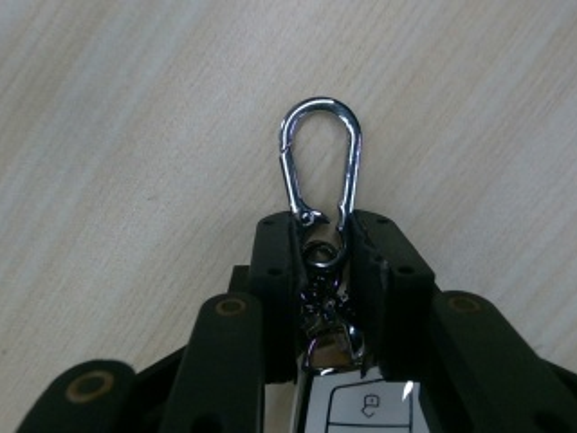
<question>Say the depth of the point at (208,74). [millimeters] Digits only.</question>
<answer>107</answer>
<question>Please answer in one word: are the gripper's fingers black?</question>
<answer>Yes</answer>
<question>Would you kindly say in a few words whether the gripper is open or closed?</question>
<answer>Mostly closed, around an object</answer>
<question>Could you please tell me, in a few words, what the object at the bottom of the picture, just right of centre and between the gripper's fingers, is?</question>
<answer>A car key fob</answer>
